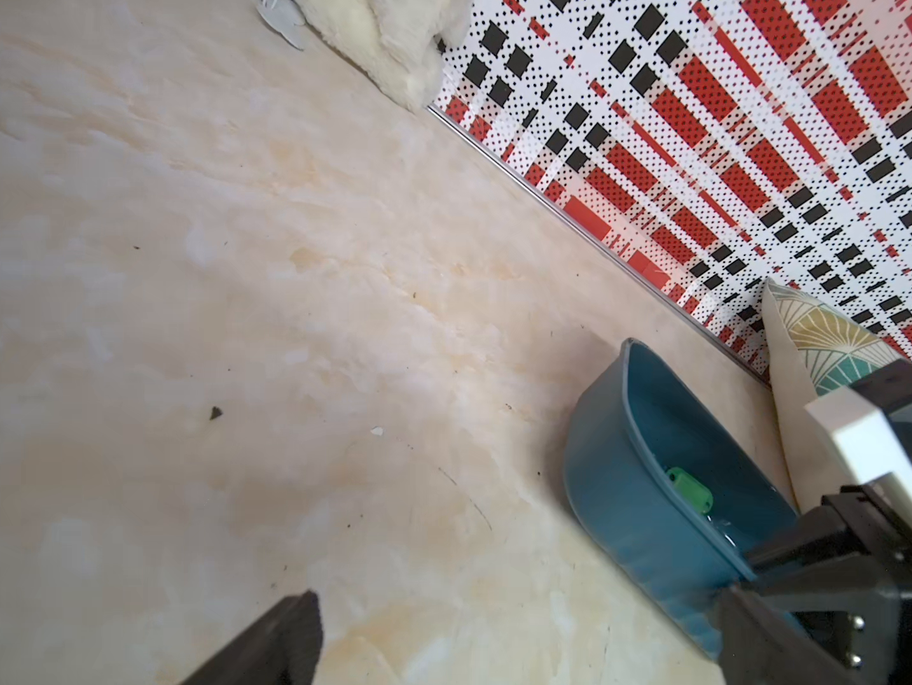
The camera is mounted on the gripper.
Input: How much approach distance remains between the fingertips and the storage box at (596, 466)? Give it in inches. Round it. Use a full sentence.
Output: In the gripper's forward direction, the gap from the tips to the storage box at (596, 466) measures 5 in.
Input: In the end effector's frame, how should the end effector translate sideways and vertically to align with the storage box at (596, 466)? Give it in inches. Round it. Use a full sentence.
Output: The alignment correction needed for the storage box at (596, 466) in the end effector's frame is 2 in right and 3 in down.
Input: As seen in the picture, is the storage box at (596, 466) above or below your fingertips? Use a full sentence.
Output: In the picture, the storage box at (596, 466) is above the fingertips.
